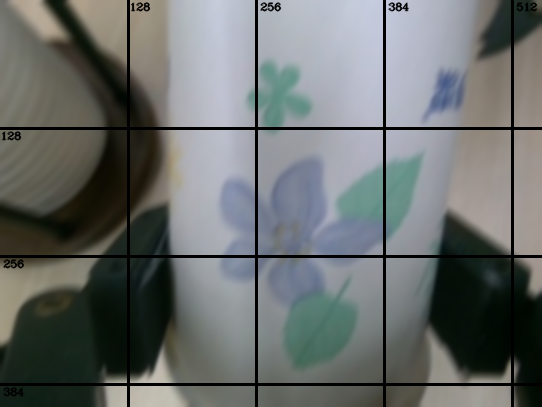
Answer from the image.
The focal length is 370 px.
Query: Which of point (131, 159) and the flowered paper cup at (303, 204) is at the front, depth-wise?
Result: The flowered paper cup at (303, 204).
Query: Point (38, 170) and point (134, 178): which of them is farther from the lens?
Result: Point (134, 178).
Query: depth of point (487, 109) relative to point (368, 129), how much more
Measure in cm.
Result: Around 13.0 centimeters.
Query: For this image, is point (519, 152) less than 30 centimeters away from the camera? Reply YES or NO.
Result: YES.
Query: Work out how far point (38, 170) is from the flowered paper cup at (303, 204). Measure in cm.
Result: Around 11.7 centimeters.
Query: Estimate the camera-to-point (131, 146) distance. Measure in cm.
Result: Around 16.0 centimeters.
